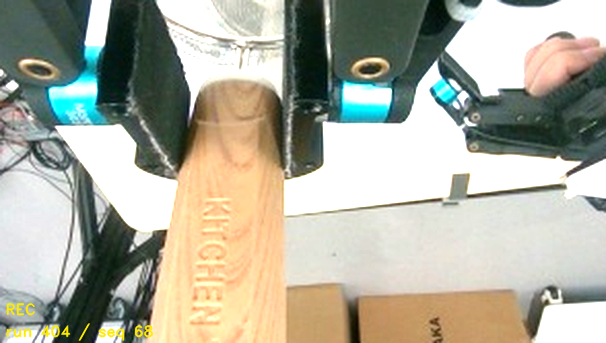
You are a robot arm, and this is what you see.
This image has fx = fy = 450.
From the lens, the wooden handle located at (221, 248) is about 3 inches away.
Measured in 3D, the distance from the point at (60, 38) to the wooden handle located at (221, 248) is 2 inches.
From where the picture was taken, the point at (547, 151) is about 11 inches away.
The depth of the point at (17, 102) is 50 inches.
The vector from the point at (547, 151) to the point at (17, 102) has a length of 56 inches.
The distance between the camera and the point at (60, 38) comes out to 2 inches.
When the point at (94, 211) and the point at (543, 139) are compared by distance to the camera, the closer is the point at (543, 139).
